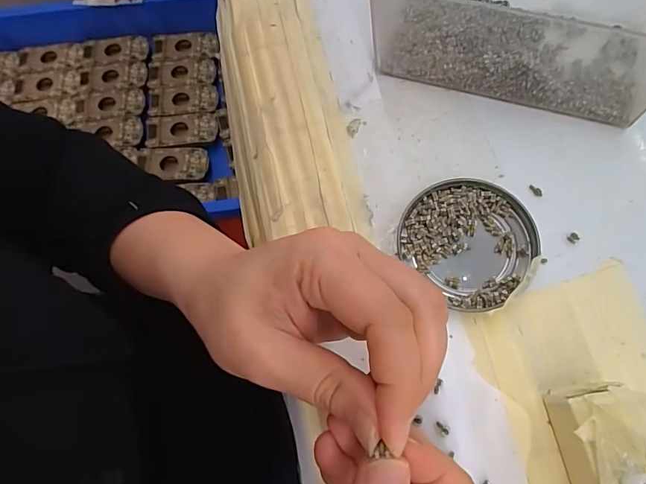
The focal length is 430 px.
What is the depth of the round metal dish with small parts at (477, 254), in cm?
25.3
